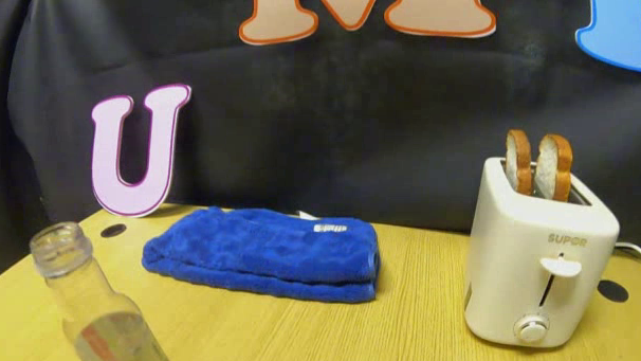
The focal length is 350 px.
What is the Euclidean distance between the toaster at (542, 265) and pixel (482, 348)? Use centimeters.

My estimate is 12.8 centimeters.

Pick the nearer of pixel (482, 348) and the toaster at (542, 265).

The closer one is the toaster at (542, 265).

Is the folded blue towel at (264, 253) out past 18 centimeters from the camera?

yes

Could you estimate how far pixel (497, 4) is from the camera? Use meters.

The depth is 0.387 meters.

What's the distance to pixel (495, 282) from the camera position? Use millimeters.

About 266 millimeters from the camera.

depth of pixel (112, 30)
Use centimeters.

54.9 centimeters from the camera.

